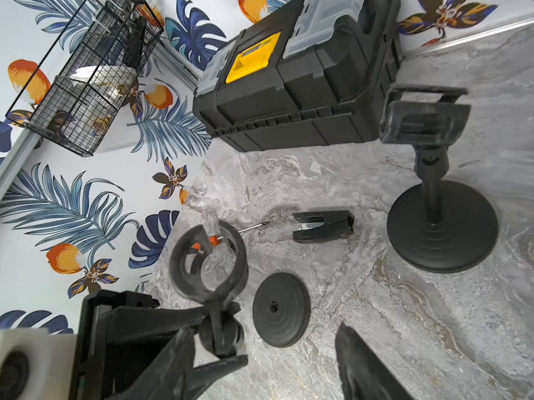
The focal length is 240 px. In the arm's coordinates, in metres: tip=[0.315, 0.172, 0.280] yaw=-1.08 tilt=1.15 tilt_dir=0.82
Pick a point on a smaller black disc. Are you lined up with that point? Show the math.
Smaller black disc: pixel (281, 306)
Spot straight below the gripper: (404, 363)
Gap right in the picture ≈ -0.161 m
Gap up in the picture ≈ 0.076 m
Picture right, in the arm's axes = (cos(yaw), sin(yaw)) = (cos(-1.08), sin(-1.08)) = (0.471, -0.882)
Picture up, in the arm's axes = (-sin(yaw), cos(yaw)) = (0.882, 0.471)
Move = gap right × picture right + gap up × picture up = -0.161 × (0.471, -0.882) + 0.076 × (0.882, 0.471) = (-0.009, 0.178) m
Goal = tip + move = (0.315, 0.172) + (-0.009, 0.178) = (0.306, 0.350) m
Length of the move = √((-0.009)² + 0.178²) = 0.178 m
Lined up (within 0.02 m)? 0.178 ≥ 0.02, so no
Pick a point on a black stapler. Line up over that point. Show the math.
Black stapler: pixel (321, 226)
Spot straight below the gripper: (404, 363)
Gap right in the picture ≈ -0.070 m
Gap up in the picture ≈ 0.179 m
Picture right, in the arm's axes = (cos(yaw), sin(yaw)) = (cos(-1.08), sin(-1.08)) = (0.471, -0.882)
Picture up, in the arm's axes = (-sin(yaw), cos(yaw)) = (0.882, 0.471)
Move = gap right × picture right + gap up × picture up = -0.070 × (0.471, -0.882) + 0.179 × (0.882, 0.471) = (0.125, 0.146) m
Goal = tip + move = (0.315, 0.172) + (0.125, 0.146) = (0.440, 0.318) m
Length of the move = √(0.125² + 0.146²) = 0.192 m
Lined up already (within 0.02 m)? 0.192 ≥ 0.02, so no
